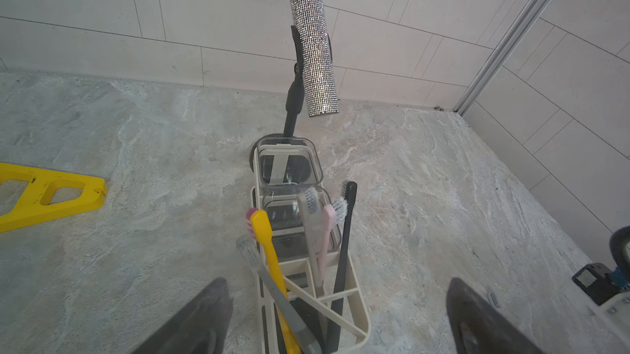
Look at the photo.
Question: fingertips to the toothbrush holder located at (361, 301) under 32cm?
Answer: Yes.

